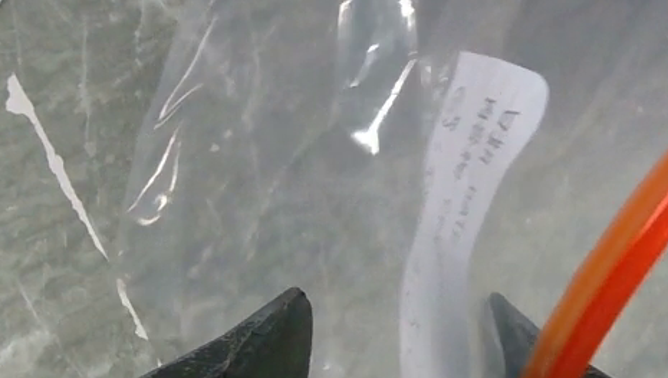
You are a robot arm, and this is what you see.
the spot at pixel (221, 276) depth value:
30.8 centimetres
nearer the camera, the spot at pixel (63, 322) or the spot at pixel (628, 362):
the spot at pixel (63, 322)
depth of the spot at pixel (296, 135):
34.3 centimetres
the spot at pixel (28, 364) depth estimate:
27.8 centimetres
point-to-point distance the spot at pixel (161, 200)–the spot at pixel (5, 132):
7.6 centimetres
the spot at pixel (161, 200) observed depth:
31.5 centimetres
